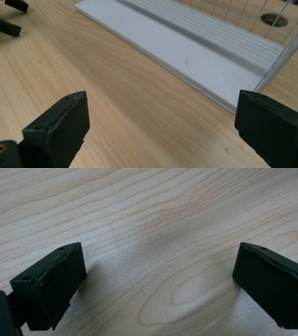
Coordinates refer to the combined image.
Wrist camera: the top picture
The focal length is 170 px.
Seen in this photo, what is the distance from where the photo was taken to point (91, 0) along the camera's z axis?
1.270 ft

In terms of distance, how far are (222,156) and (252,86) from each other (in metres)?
0.107

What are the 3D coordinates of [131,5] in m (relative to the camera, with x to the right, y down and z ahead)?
(-0.037, -0.168, 0.366)

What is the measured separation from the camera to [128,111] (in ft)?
0.746

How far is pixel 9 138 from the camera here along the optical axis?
0.210 metres

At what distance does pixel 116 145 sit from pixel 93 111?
0.059 m

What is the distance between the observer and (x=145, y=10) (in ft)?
1.157

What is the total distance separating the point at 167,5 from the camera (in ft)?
1.187

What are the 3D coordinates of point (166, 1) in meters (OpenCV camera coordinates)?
(0.037, -0.179, 0.370)

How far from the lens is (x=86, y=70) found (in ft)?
0.901

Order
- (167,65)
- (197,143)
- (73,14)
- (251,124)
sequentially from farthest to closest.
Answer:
1. (73,14)
2. (167,65)
3. (197,143)
4. (251,124)

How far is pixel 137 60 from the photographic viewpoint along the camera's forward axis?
0.935 feet

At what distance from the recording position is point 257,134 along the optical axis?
7.8 centimetres

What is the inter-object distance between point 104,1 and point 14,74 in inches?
9.22

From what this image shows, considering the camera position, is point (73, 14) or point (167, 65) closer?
point (167, 65)

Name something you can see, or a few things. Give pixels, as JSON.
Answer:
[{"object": "white wire rack", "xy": [199, 58]}]

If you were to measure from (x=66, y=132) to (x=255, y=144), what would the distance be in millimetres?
85

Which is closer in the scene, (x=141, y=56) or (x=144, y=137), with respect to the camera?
(x=144, y=137)
